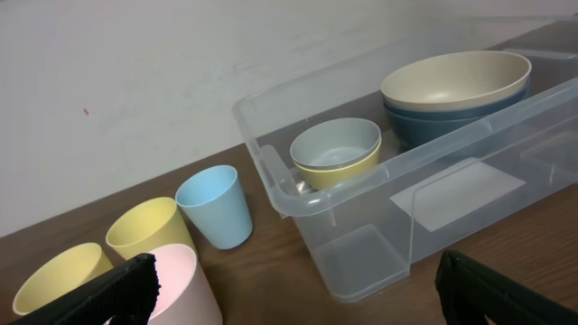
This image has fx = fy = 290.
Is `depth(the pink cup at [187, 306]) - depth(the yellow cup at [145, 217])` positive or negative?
Negative.
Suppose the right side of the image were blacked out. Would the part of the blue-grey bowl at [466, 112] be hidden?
Yes.
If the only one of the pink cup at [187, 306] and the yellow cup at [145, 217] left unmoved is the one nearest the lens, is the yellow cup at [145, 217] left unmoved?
No.
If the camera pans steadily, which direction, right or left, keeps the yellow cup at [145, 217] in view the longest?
Left.
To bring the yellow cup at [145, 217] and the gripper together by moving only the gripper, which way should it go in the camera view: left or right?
Left.
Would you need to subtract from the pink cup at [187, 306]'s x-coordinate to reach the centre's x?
No.
